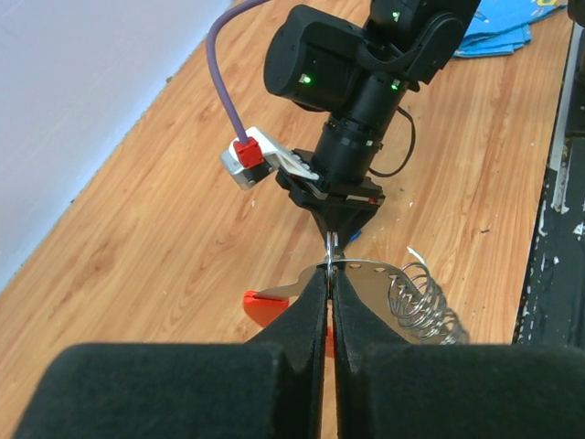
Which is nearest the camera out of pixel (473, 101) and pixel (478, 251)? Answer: Pixel (478, 251).
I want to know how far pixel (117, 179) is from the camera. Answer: 70.9 centimeters.
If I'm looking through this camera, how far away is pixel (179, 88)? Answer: 80.9 centimeters.
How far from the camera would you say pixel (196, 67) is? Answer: 83.4 centimeters.
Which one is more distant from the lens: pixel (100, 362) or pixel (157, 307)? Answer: Pixel (157, 307).
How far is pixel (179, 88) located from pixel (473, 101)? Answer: 56.1 centimeters.
